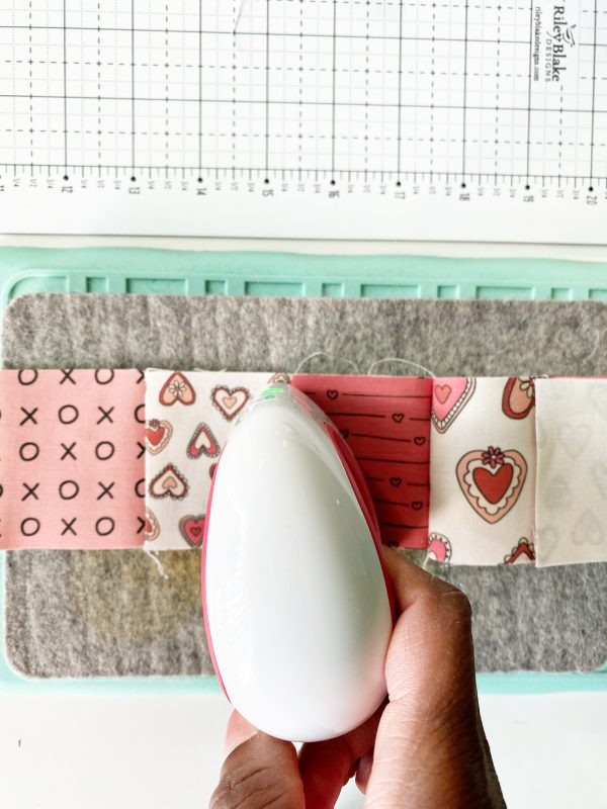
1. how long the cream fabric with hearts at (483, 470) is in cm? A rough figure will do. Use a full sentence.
At full length, the cream fabric with hearts at (483, 470) measures close to 7 cm.
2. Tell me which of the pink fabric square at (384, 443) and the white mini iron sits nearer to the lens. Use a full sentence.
Between the white mini iron and the pink fabric square at (384, 443), the nearer to the camera turns out to be the white mini iron.
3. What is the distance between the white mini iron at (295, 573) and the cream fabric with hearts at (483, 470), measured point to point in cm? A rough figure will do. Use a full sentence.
Going straight from the white mini iron at (295, 573) to the cream fabric with hearts at (483, 470) covers 11 cm.
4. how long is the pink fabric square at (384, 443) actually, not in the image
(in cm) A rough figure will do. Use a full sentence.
The estimated length of the pink fabric square at (384, 443) is 7 cm.
